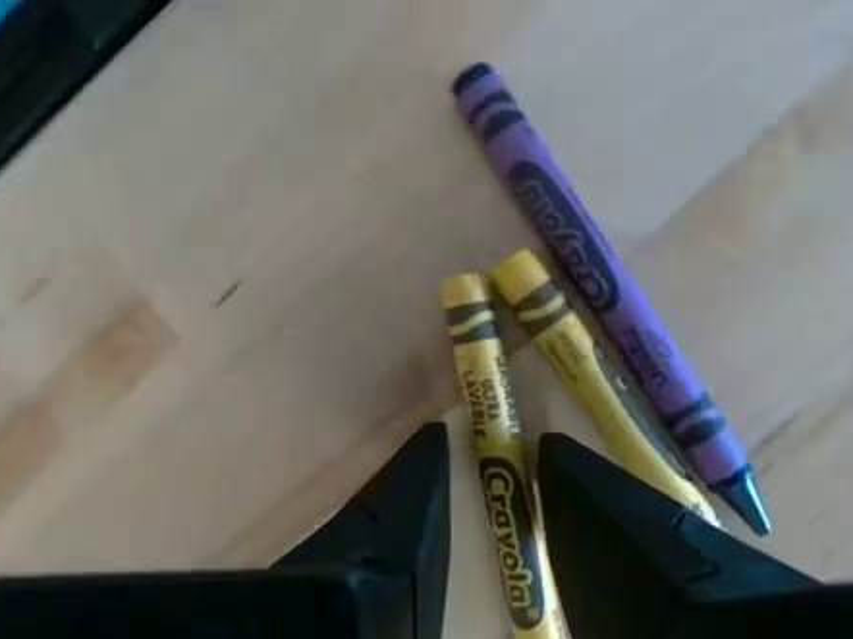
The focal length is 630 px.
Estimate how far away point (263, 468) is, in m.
0.113
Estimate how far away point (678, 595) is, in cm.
5.9
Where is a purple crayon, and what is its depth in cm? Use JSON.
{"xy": [518, 151], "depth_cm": 10.3}
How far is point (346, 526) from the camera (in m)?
0.070
